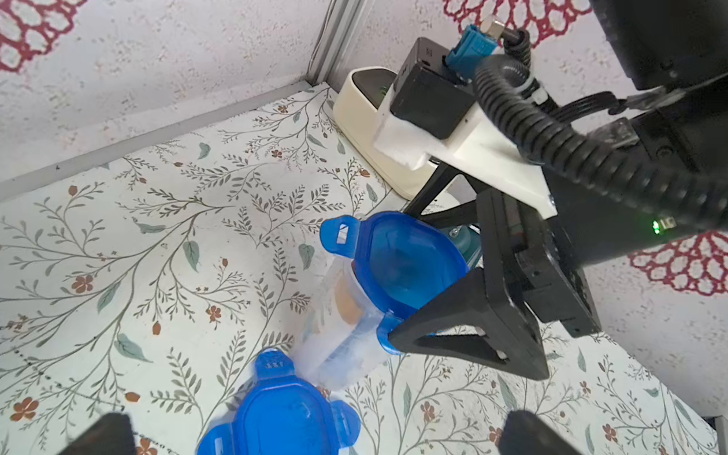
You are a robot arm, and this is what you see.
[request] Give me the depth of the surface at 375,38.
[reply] Approximately 62.3 cm.
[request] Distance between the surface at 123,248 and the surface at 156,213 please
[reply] 4.7 cm
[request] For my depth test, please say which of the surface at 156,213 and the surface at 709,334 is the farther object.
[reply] The surface at 709,334 sits farther back.
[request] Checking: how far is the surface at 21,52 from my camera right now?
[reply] That's 27.9 cm.
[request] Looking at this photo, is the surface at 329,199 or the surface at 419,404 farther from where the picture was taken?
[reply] the surface at 329,199
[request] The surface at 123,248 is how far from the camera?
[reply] The camera is 32.9 cm from the surface at 123,248.
